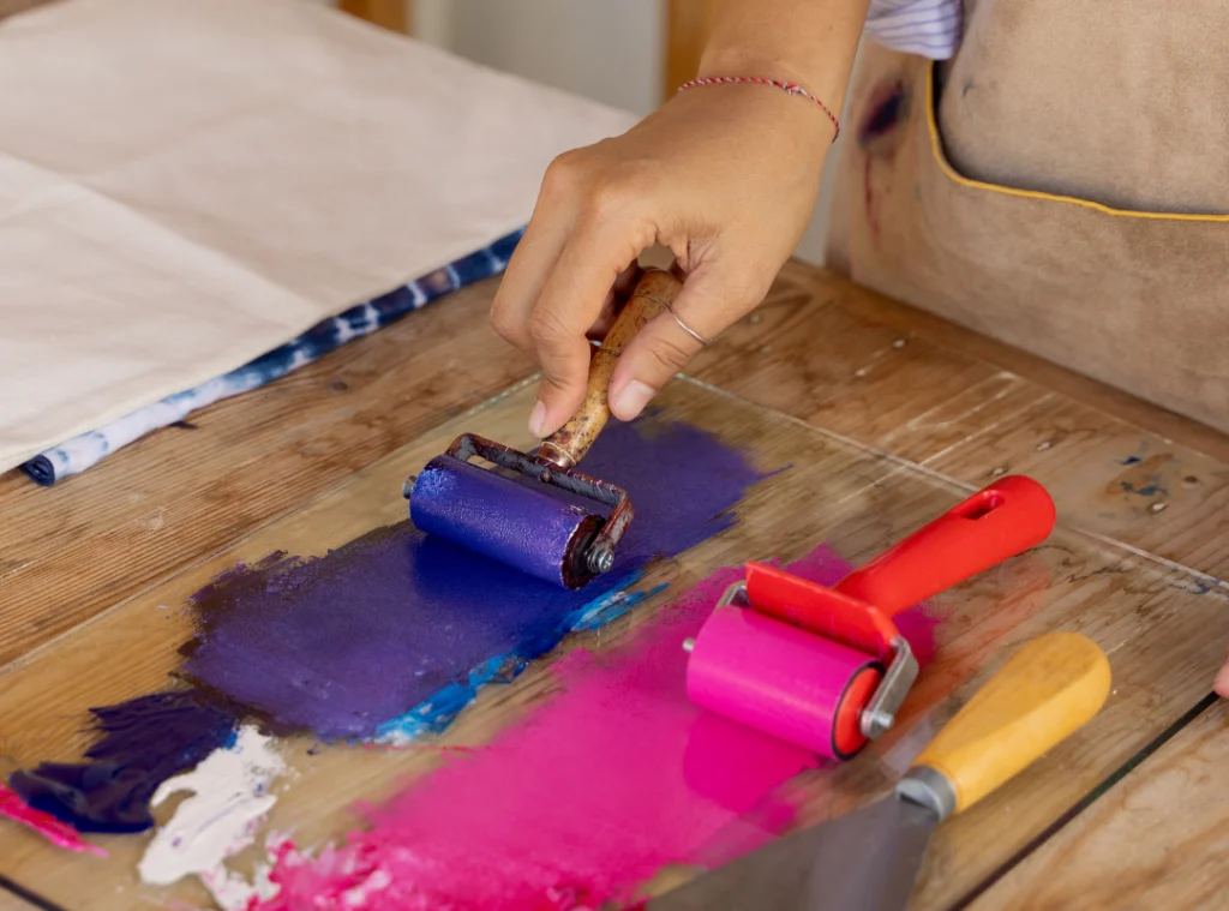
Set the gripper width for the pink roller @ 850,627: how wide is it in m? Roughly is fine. 0.07 m.
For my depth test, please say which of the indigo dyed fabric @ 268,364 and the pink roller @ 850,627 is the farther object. The indigo dyed fabric.
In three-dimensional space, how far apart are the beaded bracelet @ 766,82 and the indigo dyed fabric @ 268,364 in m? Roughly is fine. 0.25 m.
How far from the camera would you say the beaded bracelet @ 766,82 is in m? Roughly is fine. 0.89 m.
